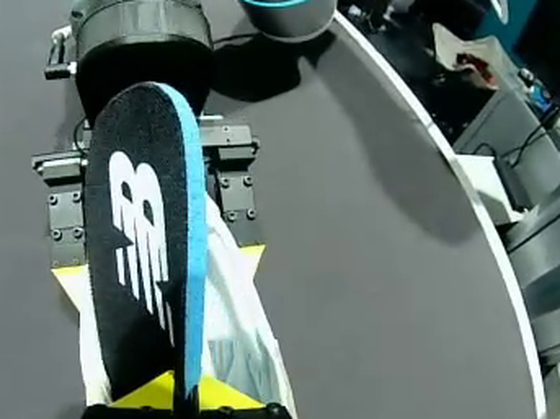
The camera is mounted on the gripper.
<question>Give me the depth of point (248,261).</question>
<answer>About 19.1 cm</answer>
<question>What distance separates the insole @ (141,232) from point (221,410)?</question>
<answer>About 6.0 cm</answer>
<question>depth of the insole @ (141,232)</question>
<answer>About 10.3 cm</answer>
<question>Depth of point (342,211) from the viewer?</question>
<answer>About 30.6 cm</answer>
<question>Which of point (191,160) and point (456,49) is at the greater distance from the camera?</question>
<answer>Point (456,49)</answer>
<question>Which object, point (229,157) or point (221,410), has more distance to the camera?</question>
<answer>Point (229,157)</answer>
<question>What is the distance between the camera and point (133,302)?</question>
<answer>About 10.7 cm</answer>
